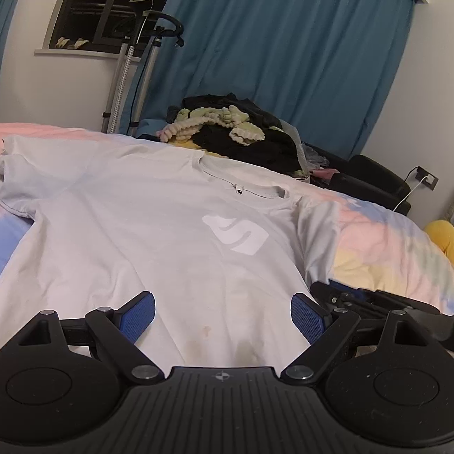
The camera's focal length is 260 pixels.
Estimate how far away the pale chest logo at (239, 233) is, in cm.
37.0
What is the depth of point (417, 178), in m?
1.285
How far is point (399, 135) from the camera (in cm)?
145.1
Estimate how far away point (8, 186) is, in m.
0.241
